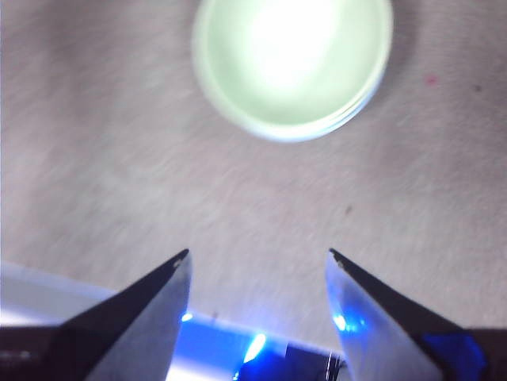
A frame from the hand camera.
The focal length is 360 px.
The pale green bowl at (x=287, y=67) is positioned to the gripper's right.
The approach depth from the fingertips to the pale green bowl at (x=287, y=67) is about 235 millimeters.
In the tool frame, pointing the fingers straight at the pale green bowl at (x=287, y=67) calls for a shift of 27 millimeters right and 57 millimeters up.
